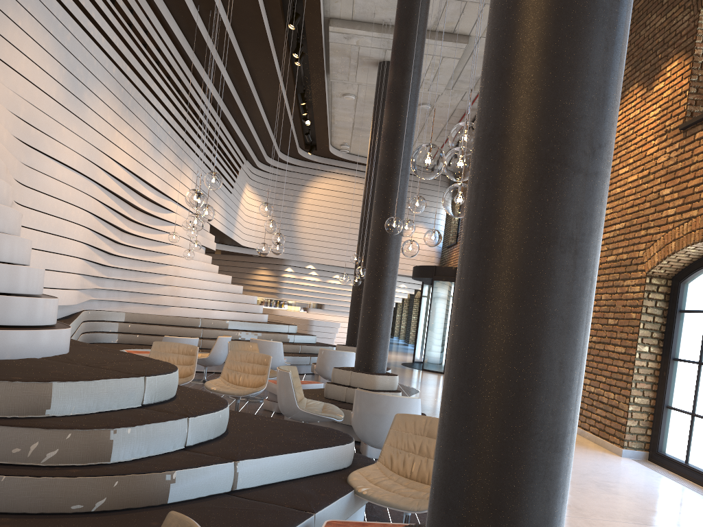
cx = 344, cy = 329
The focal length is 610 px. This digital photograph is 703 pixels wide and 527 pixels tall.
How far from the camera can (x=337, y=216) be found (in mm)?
19186

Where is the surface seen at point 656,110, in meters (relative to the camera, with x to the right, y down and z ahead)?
(3.85, -2.70, 7.46)

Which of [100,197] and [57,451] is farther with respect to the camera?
[100,197]

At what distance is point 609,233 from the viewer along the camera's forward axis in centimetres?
838

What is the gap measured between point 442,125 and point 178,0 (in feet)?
26.2

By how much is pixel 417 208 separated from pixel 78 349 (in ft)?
10.0

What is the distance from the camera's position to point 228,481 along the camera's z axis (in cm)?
314

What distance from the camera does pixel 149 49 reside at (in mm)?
8473

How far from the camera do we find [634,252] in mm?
7595

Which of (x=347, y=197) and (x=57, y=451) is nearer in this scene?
(x=57, y=451)

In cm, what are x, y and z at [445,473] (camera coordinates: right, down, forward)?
(27, 39, 165)

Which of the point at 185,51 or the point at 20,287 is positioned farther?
the point at 185,51

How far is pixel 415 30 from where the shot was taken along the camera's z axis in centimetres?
677

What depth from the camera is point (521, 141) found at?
1535mm

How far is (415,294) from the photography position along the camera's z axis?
27580 mm

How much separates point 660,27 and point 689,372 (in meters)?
4.34

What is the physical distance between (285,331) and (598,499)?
27.5 ft

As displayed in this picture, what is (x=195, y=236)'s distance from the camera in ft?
29.6

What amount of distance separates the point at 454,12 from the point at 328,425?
6819mm

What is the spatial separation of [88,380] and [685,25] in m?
7.59

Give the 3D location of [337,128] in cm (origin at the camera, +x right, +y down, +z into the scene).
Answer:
(-19, -536, 1618)

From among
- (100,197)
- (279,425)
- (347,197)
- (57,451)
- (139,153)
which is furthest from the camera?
(347,197)

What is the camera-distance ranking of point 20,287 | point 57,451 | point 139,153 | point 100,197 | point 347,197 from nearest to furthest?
1. point 57,451
2. point 20,287
3. point 100,197
4. point 139,153
5. point 347,197
